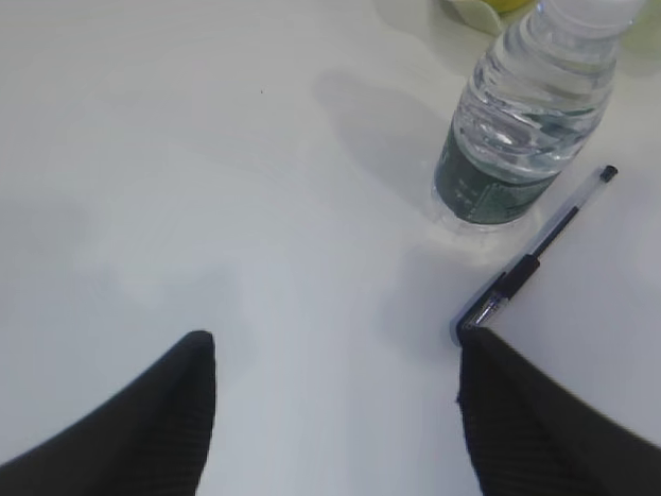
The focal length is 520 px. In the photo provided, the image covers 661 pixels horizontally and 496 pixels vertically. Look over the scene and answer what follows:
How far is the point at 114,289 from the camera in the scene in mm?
315

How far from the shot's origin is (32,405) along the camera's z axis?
0.294 m

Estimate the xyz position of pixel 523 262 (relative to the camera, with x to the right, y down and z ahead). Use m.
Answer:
(0.114, 0.009, 0.310)

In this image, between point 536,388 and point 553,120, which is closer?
point 536,388

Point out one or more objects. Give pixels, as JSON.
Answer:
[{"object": "water bottle", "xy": [523, 120]}]

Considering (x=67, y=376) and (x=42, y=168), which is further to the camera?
(x=42, y=168)

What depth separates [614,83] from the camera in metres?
0.354

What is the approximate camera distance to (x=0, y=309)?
0.312 metres

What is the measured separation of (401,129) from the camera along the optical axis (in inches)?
13.68

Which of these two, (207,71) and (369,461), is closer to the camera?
(369,461)

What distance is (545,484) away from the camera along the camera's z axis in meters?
0.078

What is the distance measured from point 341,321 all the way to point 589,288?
14.7 centimetres

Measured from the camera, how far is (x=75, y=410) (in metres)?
0.293

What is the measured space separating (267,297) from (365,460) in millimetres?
104

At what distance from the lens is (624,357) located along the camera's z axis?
0.975ft

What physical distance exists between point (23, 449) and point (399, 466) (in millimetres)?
202

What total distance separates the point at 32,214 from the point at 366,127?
221mm

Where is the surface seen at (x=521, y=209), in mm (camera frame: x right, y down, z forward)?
(101, -20, 278)
